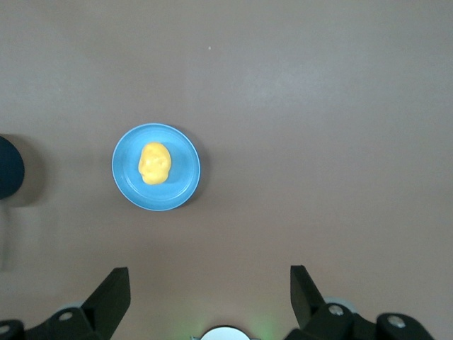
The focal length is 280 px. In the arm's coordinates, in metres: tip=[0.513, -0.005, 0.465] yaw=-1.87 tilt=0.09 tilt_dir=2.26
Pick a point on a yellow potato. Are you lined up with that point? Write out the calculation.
Yellow potato: at (154, 164)
Spot straight below the gripper: (231, 158)
Gap right in the picture ≈ -0.159 m
Gap up in the picture ≈ -0.004 m
Picture right, in the arm's axes = (cos(yaw), sin(yaw)) = (cos(-1.87), sin(-1.87)) = (-0.295, -0.956)
Picture up, in the arm's axes = (-sin(yaw), cos(yaw)) = (0.956, -0.295)
Move = gap right * picture right + gap up * picture up = -0.159 * (-0.295, -0.956) + (-0.004) * (0.956, -0.295) = (0.043, 0.153) m
New position = tip + move = (0.513, -0.005) + (0.043, 0.153) = (0.556, 0.148) m
Distance to move = sqrt(0.043^2 + 0.153^2) = 0.159 m
Lined up (within 0.02 m)? 0.159 >= 0.02, so no
